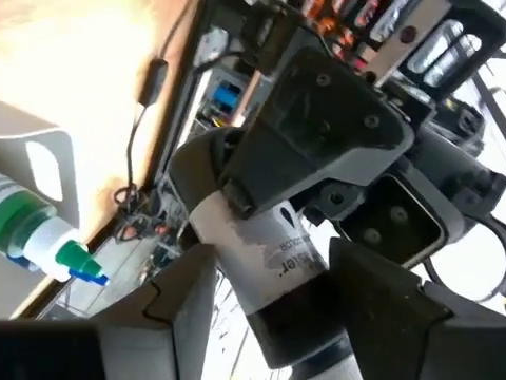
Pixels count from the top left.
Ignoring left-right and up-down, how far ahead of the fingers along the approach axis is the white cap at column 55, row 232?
6.6 cm
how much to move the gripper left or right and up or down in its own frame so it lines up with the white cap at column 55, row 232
11.0 cm left and 2.8 cm down
